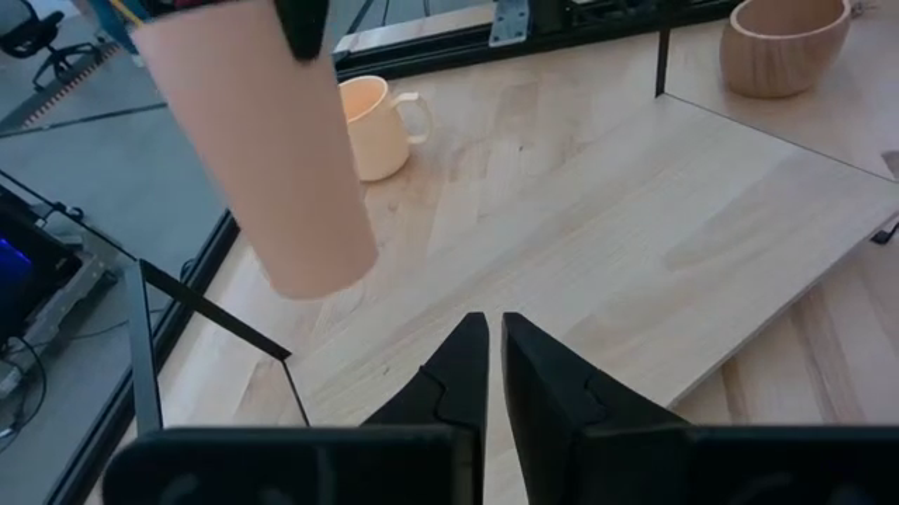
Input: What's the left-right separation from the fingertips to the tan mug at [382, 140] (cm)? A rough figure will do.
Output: 9 centimetres to the left
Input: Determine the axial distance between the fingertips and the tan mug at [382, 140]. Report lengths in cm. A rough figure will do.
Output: roughly 40 centimetres
